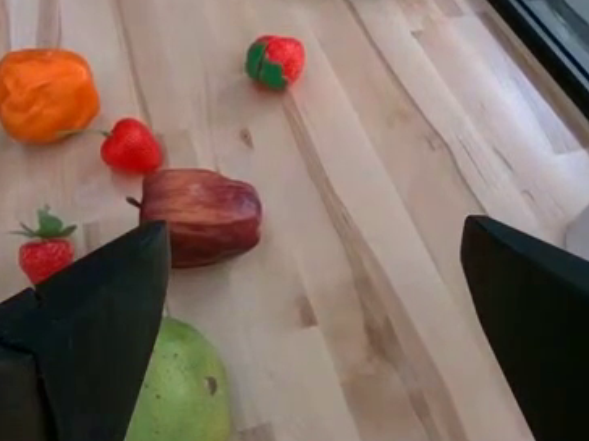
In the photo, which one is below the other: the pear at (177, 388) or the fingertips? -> The pear at (177, 388).
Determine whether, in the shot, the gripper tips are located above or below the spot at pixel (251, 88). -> Below.
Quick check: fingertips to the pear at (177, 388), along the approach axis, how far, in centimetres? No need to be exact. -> 9 centimetres.
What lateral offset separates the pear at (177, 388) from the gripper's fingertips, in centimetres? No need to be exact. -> 6 centimetres left.
